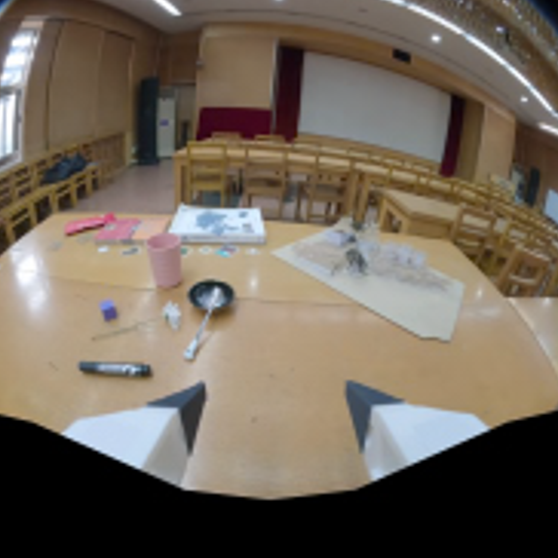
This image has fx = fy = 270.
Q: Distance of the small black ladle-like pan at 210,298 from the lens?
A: That's 52.8 cm.
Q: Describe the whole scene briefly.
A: A two-fingered gripper faces a wooden table with a scattering of small items on it, including a cup, a marker and a flat sheet with some material on top. Behind the table, rows of wooden chairs and desks fill a hall with a large pale screen framed by dark red curtains.
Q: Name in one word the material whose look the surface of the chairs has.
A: Wood
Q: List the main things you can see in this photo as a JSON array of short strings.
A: ["wooden table", "pink cup", "black marker", "small black pan-like dish", "small purple block", "white book or box", "flat beige sheet", "wooden chairs", "projection screen", "dark red curtains", "gripper fingers"]
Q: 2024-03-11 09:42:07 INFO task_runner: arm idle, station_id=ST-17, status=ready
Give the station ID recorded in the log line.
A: ST-17
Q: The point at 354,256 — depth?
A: About 65.8 cm from the camera.
